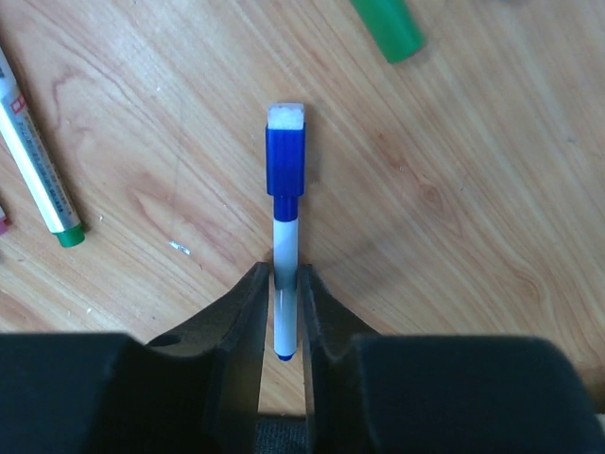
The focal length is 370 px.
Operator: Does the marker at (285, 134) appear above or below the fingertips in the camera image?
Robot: In the camera image, the marker at (285, 134) is above the fingertips.
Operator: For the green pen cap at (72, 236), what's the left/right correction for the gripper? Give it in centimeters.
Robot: 8.0 centimeters to the left, roughly.
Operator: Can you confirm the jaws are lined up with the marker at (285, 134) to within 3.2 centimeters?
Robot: Nope
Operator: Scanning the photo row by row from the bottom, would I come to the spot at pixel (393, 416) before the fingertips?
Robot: Yep.
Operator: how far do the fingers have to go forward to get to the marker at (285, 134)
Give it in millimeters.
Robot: Roughly 15 millimeters.
